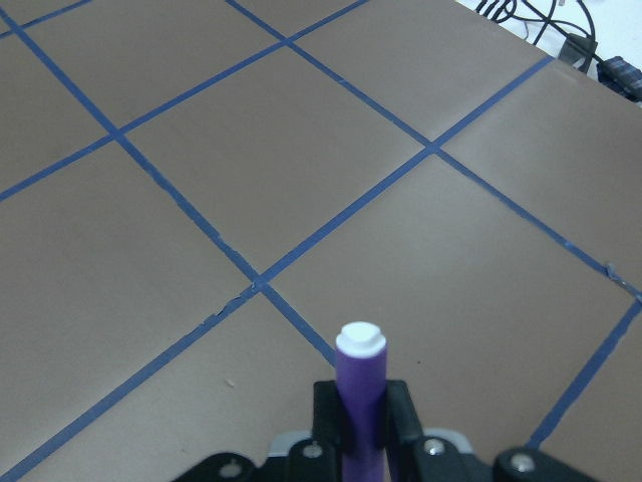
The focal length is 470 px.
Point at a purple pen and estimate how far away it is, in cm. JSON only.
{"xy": [359, 341], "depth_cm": 14.3}
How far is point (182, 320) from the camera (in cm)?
39.1
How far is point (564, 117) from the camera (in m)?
0.538
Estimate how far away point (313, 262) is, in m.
0.425
